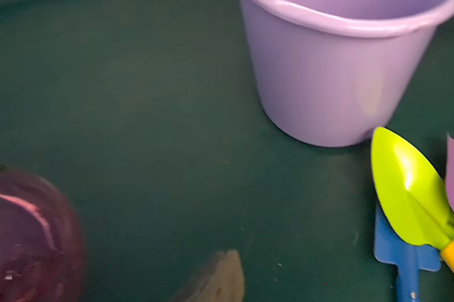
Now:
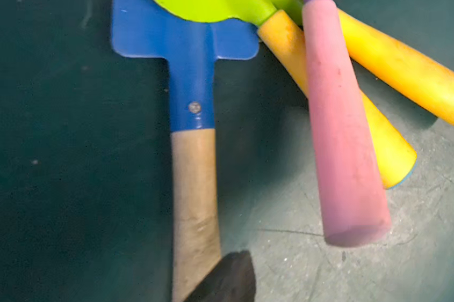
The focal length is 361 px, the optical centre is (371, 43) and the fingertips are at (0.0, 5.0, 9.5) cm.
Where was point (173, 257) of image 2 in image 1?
out of view
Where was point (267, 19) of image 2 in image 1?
[446, 245]
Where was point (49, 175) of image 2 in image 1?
out of view
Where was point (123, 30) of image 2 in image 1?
[375, 247]
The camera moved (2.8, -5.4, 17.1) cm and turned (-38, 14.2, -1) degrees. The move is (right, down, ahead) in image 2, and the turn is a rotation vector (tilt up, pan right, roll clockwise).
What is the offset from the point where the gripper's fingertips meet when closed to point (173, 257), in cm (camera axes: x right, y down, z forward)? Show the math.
In image 1: out of view, so can't triangulate
Depth by eye ≈ 15.7 cm
Right of the camera ≈ -8.6 cm
Down from the camera ≈ 8.7 cm
From the fingertips = (right, down, depth) - fingertips = (-8.6, 8.7, 15.7) - (0.0, 5.0, 9.5) = (-8.6, 3.7, 6.2) cm
Would closing now pinch that exact spot? no
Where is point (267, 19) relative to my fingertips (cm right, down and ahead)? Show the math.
In image 1: (446, 245)
Lens distortion: small
With the camera's turn undone = (446, 245) rotated by (38, -14.2, 1) degrees = (348, -14)
Parallax in x = 348 - 267 = 81 px
Pixels from centre = 348 - 371 = -23 px
Depth = (focal length * move right - pixels from centre * move ahead) / parallax = (361 * 2.8 - (-23) * 17.1) / 81 = (1010.8 - (-393.3)) / 81 = 1404.1 / 81 = 17.3 cm
Right of the camera = (x - centre x) * depth / focal length = (267 - 371) * 17.3 / 361 = -5.0 cm
Down from the camera = (y - centre y) * depth / focal length = (19 - 43) * 17.3 / 361 = -1.2 cm
From the fingertips = (right, down, depth) - fingertips = (-5.0, -1.2, 17.3) - (0.0, 5.0, 9.5) = (-5.0, -6.2, 7.8) cm
Would closing now pinch that exact spot? no
